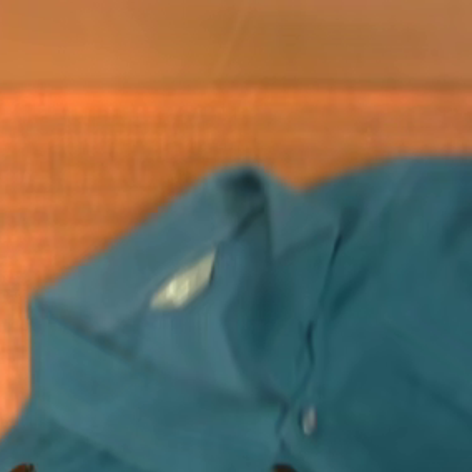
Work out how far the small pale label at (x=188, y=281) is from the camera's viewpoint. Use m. 0.300
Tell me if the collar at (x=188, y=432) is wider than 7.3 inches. No
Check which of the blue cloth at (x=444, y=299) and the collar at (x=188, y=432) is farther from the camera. blue cloth
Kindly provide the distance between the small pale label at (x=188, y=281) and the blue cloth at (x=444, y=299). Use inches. 6.2
